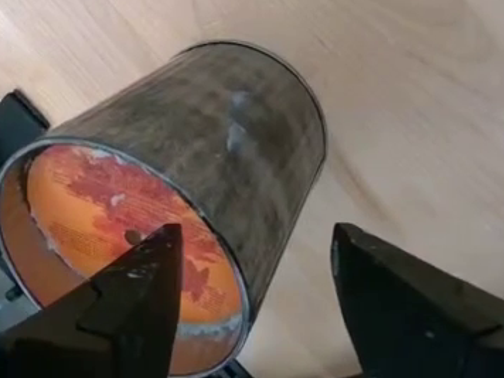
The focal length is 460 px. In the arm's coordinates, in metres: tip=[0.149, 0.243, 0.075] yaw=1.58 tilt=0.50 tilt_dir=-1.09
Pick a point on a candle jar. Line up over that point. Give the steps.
Candle jar: at (179, 189)
Where the gripper would land: (255, 240)
Error right in the picture ≈ -0.017 m
Error up in the picture ≈ 0.013 m
Picture right, in the arm's axes = (cos(yaw), sin(yaw)) = (cos(1.58), sin(1.58)) = (-0.009, 1.000)
Picture up, in the arm's axes = (-sin(yaw), cos(yaw)) = (-1.000, -0.009)
Move = error right × picture right + error up × picture up = -0.017 × (-0.009, 1.000) + 0.013 × (-1.000, -0.009) = (-0.013, -0.017) m
Goal = tip + move = (0.149, 0.243) + (-0.013, -0.017) = (0.136, 0.226) m
Distance to move = √((-0.013)² + (-0.017)²) = 0.021 m
Lined up before moving (within 0.02 m)? 0.021 ≥ 0.02, so no
